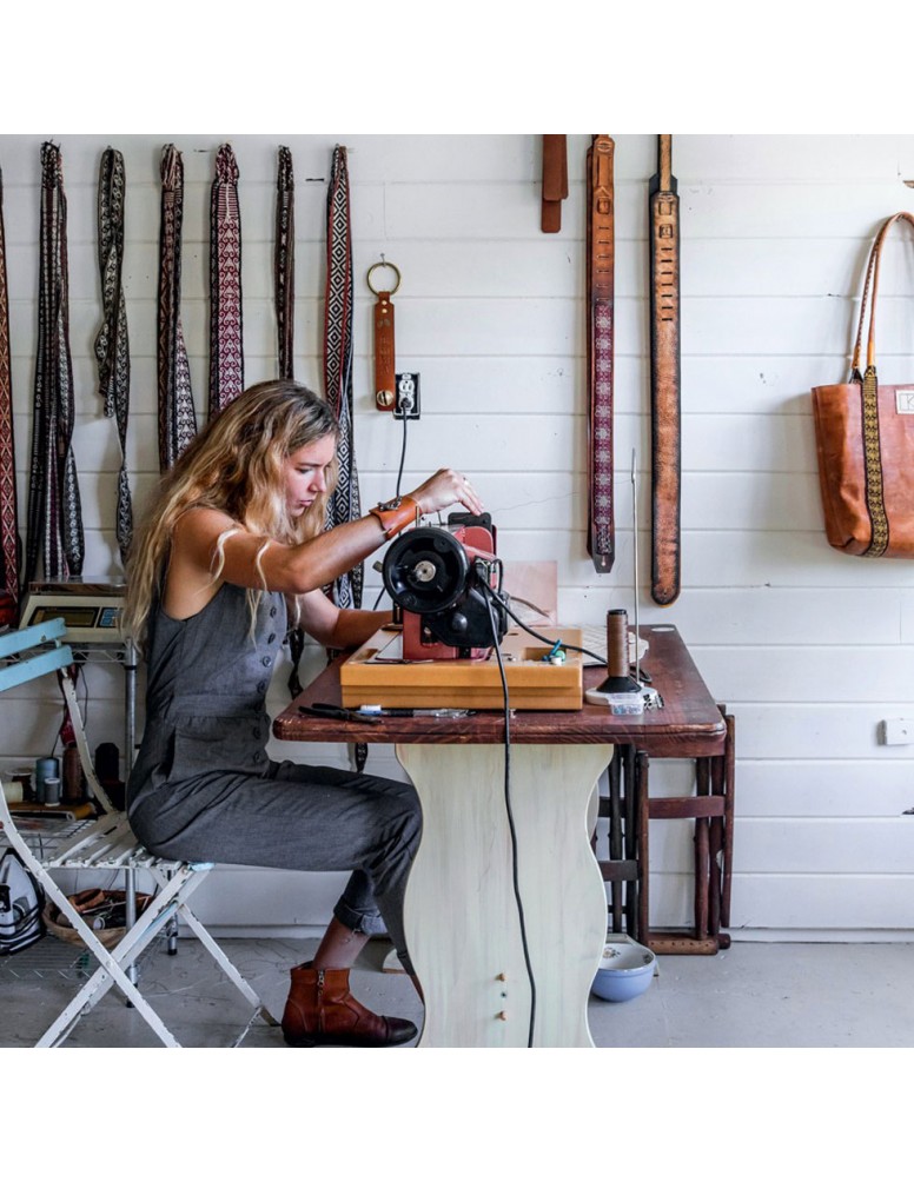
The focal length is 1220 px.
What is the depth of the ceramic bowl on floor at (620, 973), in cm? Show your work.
Opposite edges: (630, 937), (610, 1003)
True size across the view: about 17.8 cm
Size in the image = sqrt((630 - 610)^2 + (1003 - 937)^2) = 69 px
Depth = focal length * true size / size in the image = 1220 * 17.8 / 69 = 314.7 cm
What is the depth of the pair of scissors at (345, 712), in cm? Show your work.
Opposite edges: (298, 708), (382, 718)
True size across the view: about 15.9 cm
Size in the image = sqrt((382 - 298)^2 + (718 - 708)^2) = 85 px
Depth = focal length * true size / size in the image = 1220 * 15.9 / 85 = 228.2 cm
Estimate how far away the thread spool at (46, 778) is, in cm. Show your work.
Opposite edges: (48, 757), (50, 805)
True size across the view: about 13.5 cm
Size in the image = sqrt((50 - 48)^2 + (805 - 757)^2) = 48 px
Depth = focal length * true size / size in the image = 1220 * 13.5 / 48 = 343.1 cm
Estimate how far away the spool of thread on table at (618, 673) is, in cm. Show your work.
Opposite edges: (624, 609), (597, 706)
True size across the view: about 19.7 cm
Size in the image = sqrt((624 - 597)^2 + (706 - 609)^2) = 101 px
Depth = focal length * true size / size in the image = 1220 * 19.7 / 101 = 238.0 cm
